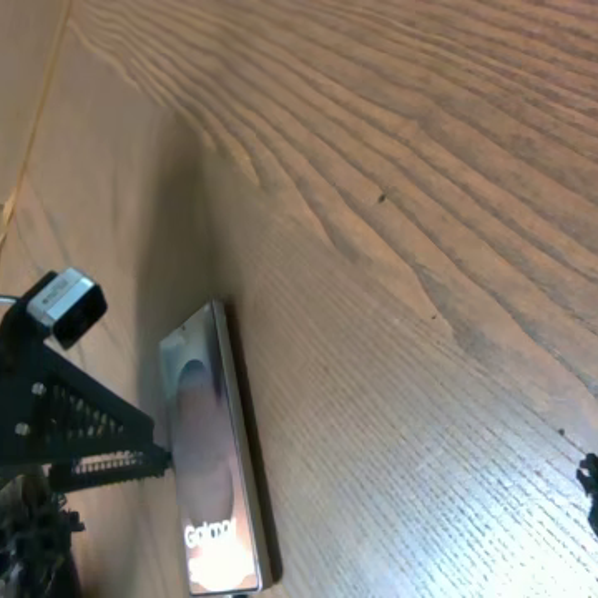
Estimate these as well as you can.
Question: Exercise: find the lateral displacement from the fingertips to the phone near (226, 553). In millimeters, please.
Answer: left: 43 millimeters

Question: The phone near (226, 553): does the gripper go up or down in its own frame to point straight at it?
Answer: down

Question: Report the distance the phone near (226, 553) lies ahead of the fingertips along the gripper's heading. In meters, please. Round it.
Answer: 0.13 meters

